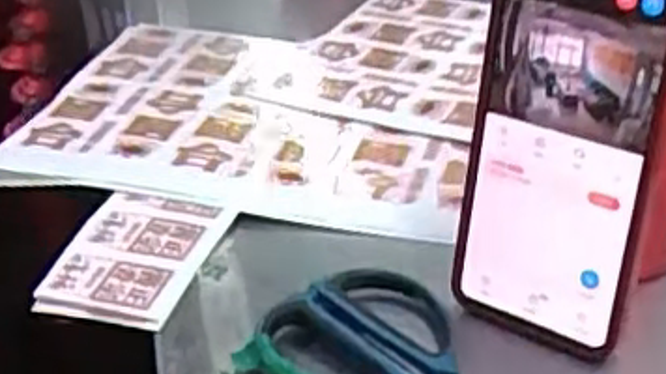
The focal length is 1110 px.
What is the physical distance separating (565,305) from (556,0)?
132 mm

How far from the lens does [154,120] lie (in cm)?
67.2

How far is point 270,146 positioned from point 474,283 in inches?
7.18

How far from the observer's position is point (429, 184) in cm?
62.1

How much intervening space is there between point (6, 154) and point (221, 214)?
143mm

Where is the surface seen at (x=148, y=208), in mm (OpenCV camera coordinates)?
(-99, 11, 593)

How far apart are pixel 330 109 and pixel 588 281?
26.0cm

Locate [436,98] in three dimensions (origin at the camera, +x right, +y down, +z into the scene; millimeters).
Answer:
(66, -57, 717)

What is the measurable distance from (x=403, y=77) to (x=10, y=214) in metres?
0.523

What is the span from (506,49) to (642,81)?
6.2cm

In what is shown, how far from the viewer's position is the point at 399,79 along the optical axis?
2.417ft

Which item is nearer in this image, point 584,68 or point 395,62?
point 584,68

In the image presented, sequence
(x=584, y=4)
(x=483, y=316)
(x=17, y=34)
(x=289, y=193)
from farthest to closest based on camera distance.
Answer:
(x=17, y=34), (x=289, y=193), (x=483, y=316), (x=584, y=4)

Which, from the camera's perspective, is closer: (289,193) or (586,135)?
(586,135)

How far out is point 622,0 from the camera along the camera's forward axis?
448 millimetres

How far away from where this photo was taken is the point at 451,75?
2.423ft

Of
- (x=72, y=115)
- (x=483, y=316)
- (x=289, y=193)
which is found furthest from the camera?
(x=72, y=115)

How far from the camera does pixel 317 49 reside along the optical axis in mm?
776

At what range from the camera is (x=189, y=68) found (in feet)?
2.438

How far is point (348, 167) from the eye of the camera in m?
0.643

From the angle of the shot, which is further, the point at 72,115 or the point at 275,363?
the point at 72,115

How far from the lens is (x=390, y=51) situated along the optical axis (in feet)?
2.549

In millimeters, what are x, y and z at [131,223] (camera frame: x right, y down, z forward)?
(-105, 19, 580)
